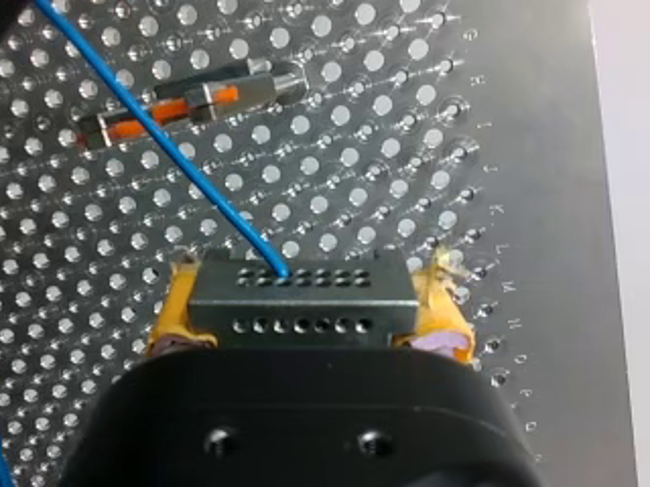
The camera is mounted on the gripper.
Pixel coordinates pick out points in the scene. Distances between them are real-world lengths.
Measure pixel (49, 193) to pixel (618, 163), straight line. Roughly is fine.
291 mm

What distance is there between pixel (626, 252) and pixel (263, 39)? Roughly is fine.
209 mm

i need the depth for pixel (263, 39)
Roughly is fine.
287 mm

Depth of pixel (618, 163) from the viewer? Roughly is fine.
300 mm

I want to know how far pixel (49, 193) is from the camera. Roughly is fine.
324 mm

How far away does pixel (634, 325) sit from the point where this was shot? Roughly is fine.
326 mm

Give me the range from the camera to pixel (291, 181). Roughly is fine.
307 mm

